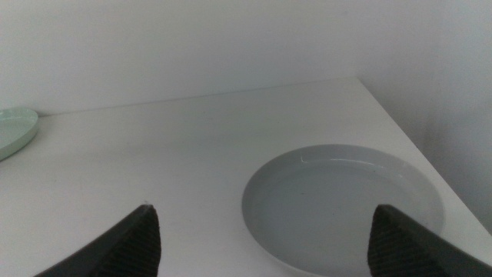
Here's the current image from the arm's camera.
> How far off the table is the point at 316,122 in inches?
0 inches
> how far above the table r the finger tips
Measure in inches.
6 inches
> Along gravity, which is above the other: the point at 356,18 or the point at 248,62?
The point at 356,18
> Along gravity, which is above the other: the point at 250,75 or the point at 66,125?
The point at 250,75
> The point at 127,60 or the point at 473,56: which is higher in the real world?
The point at 127,60
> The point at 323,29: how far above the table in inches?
4 inches
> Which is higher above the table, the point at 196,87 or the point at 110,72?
The point at 110,72
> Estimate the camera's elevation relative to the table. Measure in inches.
10 inches
